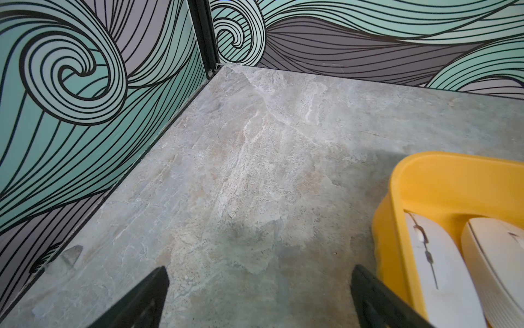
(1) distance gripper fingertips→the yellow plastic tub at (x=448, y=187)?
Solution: 18.4 cm.
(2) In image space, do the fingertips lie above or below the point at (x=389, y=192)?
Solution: Below.
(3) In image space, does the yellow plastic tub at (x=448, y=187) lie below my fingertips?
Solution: No.
